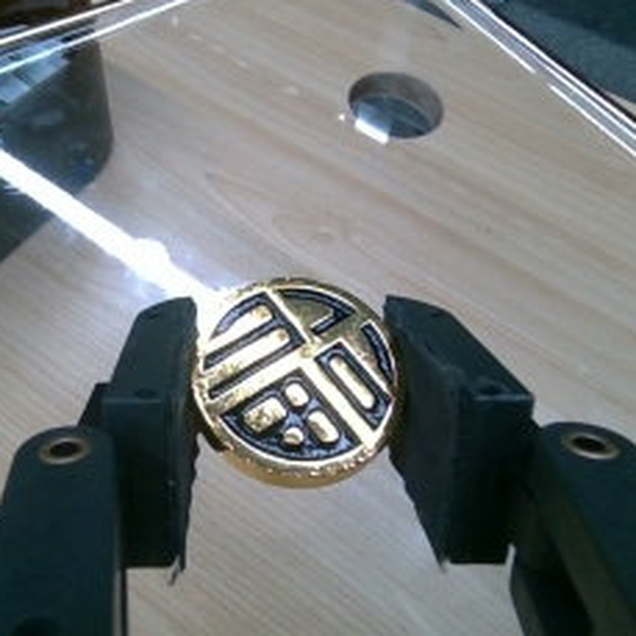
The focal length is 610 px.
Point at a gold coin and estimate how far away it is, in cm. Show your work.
Location: (293, 362)
Endpoints: (295, 279), (295, 484)
Span in pixels = 484 − 279 = 205 px
Physical span ≈ 3.2 cm
Distance from the camera = focal length × physical span ÷ span in pixels = 610 × 3.2 ÷ 205 = 9.5 cm
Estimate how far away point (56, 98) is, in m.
0.231
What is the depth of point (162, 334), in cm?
9.0
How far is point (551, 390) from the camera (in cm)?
23.7
